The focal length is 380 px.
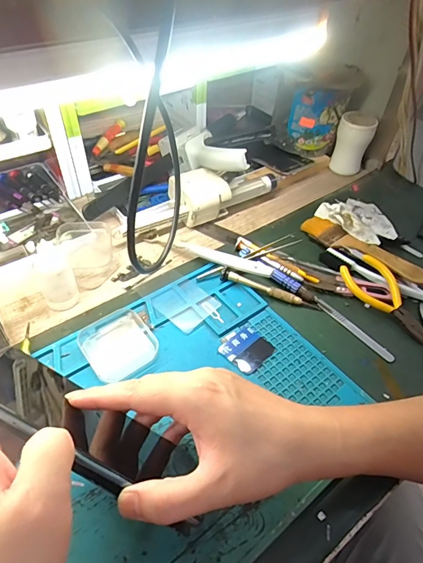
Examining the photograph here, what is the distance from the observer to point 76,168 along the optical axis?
52.2 centimetres

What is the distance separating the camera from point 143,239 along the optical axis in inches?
19.24

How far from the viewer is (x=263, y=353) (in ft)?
1.25

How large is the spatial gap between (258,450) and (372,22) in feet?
2.04

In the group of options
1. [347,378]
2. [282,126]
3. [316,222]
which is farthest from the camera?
[282,126]

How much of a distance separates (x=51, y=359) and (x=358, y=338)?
1.001 feet

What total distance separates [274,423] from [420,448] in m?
0.10

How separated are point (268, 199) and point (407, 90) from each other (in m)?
0.22

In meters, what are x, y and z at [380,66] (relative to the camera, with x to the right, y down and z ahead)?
(0.251, -0.321, 0.574)

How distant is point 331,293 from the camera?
0.44 m

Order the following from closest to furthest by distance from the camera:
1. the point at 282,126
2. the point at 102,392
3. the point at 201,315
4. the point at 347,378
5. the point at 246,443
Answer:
1. the point at 246,443
2. the point at 102,392
3. the point at 347,378
4. the point at 201,315
5. the point at 282,126

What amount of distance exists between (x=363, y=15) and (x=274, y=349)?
0.53m

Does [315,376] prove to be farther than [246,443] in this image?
Yes

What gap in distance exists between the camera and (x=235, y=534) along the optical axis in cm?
27.5

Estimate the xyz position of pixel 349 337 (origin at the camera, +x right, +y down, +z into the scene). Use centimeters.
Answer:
(14.3, 5.8, 40.0)

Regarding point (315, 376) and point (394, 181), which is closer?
point (315, 376)

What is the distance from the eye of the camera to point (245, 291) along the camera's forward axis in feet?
1.43

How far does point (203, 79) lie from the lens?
550 mm

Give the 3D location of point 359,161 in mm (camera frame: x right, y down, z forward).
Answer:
(234, -190, 608)

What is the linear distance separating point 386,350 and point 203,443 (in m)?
0.24

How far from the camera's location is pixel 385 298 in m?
0.43

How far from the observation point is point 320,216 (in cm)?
51.7

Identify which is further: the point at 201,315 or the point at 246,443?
the point at 201,315
